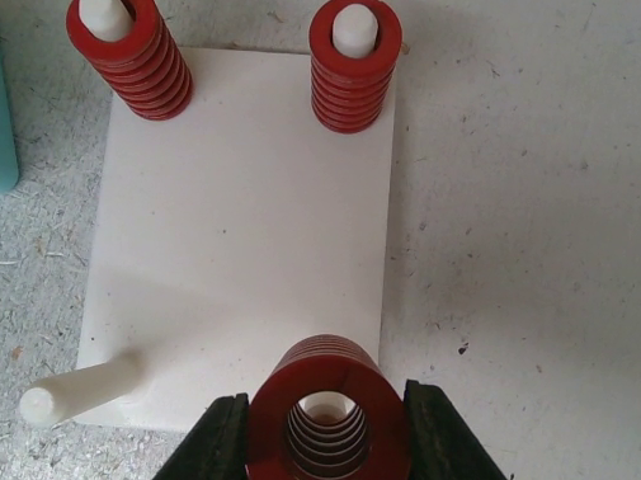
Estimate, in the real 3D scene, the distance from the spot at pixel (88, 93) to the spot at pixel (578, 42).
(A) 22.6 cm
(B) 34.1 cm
A
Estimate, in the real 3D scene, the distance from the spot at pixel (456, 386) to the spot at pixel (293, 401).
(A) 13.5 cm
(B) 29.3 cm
A
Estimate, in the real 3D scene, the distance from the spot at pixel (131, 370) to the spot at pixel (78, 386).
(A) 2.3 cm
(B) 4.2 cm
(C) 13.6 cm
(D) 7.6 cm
B
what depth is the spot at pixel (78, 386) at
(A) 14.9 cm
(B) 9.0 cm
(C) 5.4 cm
A
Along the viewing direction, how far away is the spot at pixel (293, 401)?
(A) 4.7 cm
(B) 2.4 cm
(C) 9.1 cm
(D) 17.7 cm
C
